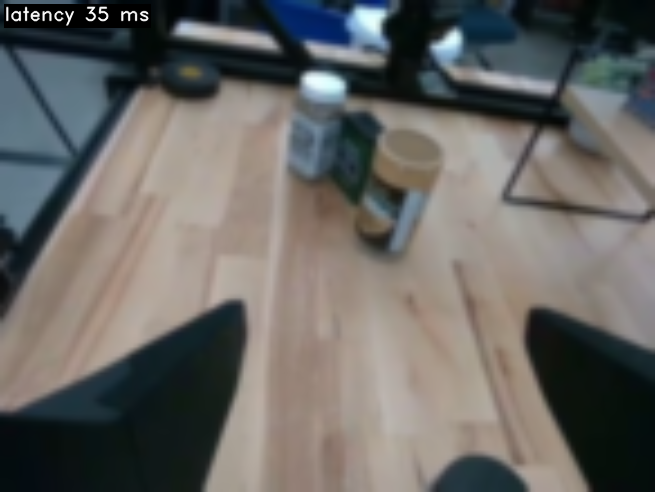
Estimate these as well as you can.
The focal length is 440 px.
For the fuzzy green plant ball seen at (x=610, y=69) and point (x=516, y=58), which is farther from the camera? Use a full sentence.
Of the fuzzy green plant ball seen at (x=610, y=69) and point (x=516, y=58), the one farther from the camera is point (x=516, y=58).
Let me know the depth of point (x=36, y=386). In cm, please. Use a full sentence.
Point (x=36, y=386) appears at a camera distance of 29.3 centimetres.
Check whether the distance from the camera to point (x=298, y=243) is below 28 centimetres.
no
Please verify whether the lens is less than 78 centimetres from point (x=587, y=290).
yes
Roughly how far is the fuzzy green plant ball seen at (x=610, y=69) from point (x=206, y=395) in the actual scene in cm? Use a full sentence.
The estimated distance from point (x=206, y=395) to the fuzzy green plant ball seen at (x=610, y=69) is 69.2 centimetres.
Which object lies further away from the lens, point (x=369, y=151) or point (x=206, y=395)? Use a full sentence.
Between point (x=369, y=151) and point (x=206, y=395), the greater distance from the camera belongs to point (x=369, y=151).
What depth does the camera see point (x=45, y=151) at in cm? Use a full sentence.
The distance from the camera to point (x=45, y=151) is 178.8 centimetres.
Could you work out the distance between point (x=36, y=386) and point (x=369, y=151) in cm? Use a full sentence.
The 3D distance between point (x=36, y=386) and point (x=369, y=151) comes to 32.2 centimetres.
